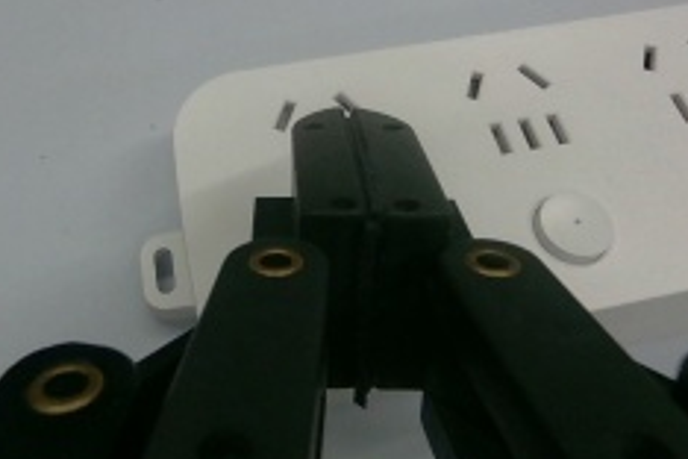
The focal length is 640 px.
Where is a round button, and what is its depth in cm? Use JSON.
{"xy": [574, 228], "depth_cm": 12.2}
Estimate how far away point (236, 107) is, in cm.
13.8
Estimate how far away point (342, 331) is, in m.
0.087
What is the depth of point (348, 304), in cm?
8.6
